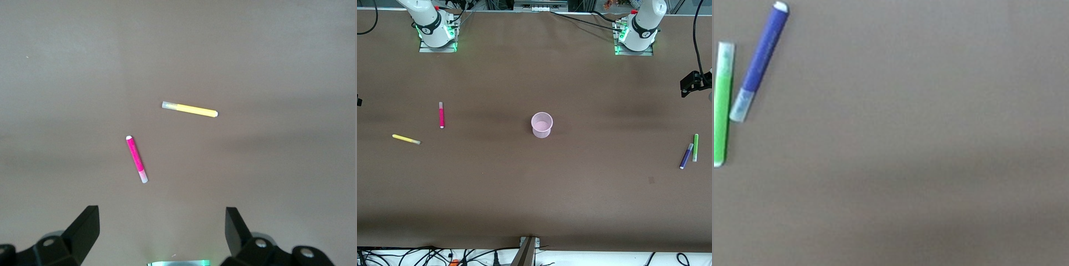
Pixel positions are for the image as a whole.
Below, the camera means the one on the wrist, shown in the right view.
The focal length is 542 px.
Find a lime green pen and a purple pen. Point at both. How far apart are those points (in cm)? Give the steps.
Lime green pen: at (723, 103), depth ≈ 54.9 cm
Purple pen: at (760, 61), depth ≈ 54.1 cm
Gap in the image plane ≈ 5.9 cm
Depth gap = 54.9 − 54.1 = 0.8 cm
Straight-line distance = √(gap in the image plane² + depth gap²) = √(5.9² + 0.8²) = 6.0 cm
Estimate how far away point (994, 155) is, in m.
0.55
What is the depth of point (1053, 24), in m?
0.52
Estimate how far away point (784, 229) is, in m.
0.57
